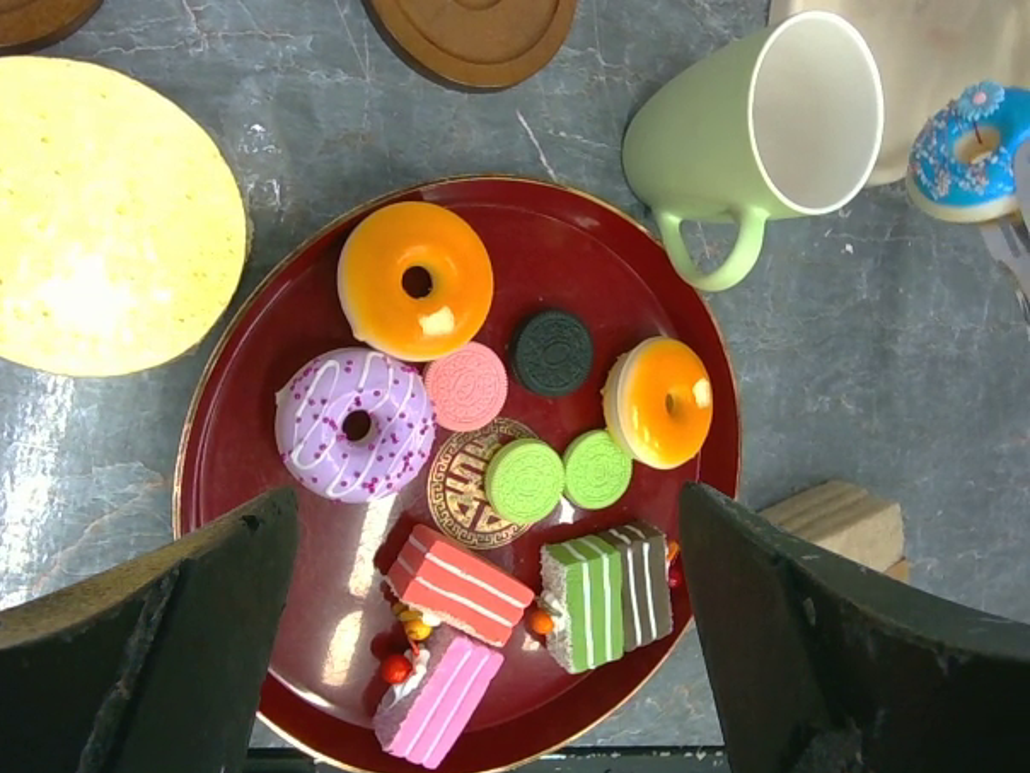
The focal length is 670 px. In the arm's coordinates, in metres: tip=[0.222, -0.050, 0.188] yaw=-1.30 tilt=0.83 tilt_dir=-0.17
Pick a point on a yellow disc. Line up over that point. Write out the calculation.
Yellow disc: pixel (92, 214)
Where the gripper would land: (341, 417)
Error right in the picture: about -0.085 m
Error up in the picture: about 0.076 m
Picture right, in the arm's axes = (cos(yaw), sin(yaw)) = (cos(-1.30), sin(-1.30)) = (0.267, -0.964)
Picture up, in the arm's axes = (-sin(yaw), cos(yaw)) = (0.964, 0.267)
Move = error right * picture right + error up * picture up = -0.085 * (0.267, -0.964) + 0.076 * (0.964, 0.267) = (0.051, 0.102) m
Target = tip + move = (0.222, -0.050) + (0.051, 0.102) = (0.273, 0.052) m
Length of the move = sqrt(0.051^2 + 0.102^2) = 0.114 m
Already lined up (within 0.02 m)? 0.114 >= 0.02, so no
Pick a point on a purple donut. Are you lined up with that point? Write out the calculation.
Purple donut: pixel (353, 379)
Where the gripper would land: (341, 417)
Error right in the picture: about 0.006 m
Error up in the picture: about 0.016 m
Picture right, in the arm's axes = (cos(yaw), sin(yaw)) = (cos(-1.30), sin(-1.30)) = (0.267, -0.964)
Picture up, in the arm's axes = (-sin(yaw), cos(yaw)) = (0.964, 0.267)
Move = error right * picture right + error up * picture up = 0.006 * (0.267, -0.964) + 0.016 * (0.964, 0.267) = (0.017, -0.002) m
Target = tip + move = (0.222, -0.050) + (0.017, -0.002) = (0.239, -0.052) m
Length of the move = sqrt(0.017^2 + (-0.002)^2) = 0.017 m
Lined up (within 0.02 m)? 0.017 < 0.02, so yes
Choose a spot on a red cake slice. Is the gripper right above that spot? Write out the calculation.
Red cake slice: pixel (437, 575)
Where the gripper would land: (341, 417)
Error right in the picture: about 0.044 m
Error up in the picture: about -0.079 m
Picture right, in the arm's axes = (cos(yaw), sin(yaw)) = (cos(-1.30), sin(-1.30)) = (0.267, -0.964)
Picture up, in the arm's axes = (-sin(yaw), cos(yaw)) = (0.964, 0.267)
Move = error right * picture right + error up * picture up = 0.044 * (0.267, -0.964) + (-0.079) * (0.964, 0.267) = (-0.064, -0.064) m
Target = tip + move = (0.222, -0.050) + (-0.064, -0.064) = (0.158, -0.114) m
Length of the move = sqrt((-0.064)^2 + (-0.064)^2) = 0.091 m
Lined up (within 0.02 m)? 0.091 >= 0.02, so no
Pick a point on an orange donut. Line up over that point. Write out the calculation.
Orange donut: pixel (413, 273)
Where the gripper would land: (341, 417)
Error right in the picture: about 0.036 m
Error up in the picture: about 0.060 m
Picture right, in the arm's axes = (cos(yaw), sin(yaw)) = (cos(-1.30), sin(-1.30)) = (0.267, -0.964)
Picture up, in the arm's axes = (-sin(yaw), cos(yaw)) = (0.964, 0.267)
Move = error right * picture right + error up * picture up = 0.036 * (0.267, -0.964) + 0.060 * (0.964, 0.267) = (0.067, -0.019) m
Target = tip + move = (0.222, -0.050) + (0.067, -0.019) = (0.289, -0.069) m
Length of the move = sqrt(0.067^2 + (-0.019)^2) = 0.070 m
Already lined up (within 0.02 m)? 0.070 >= 0.02, so no
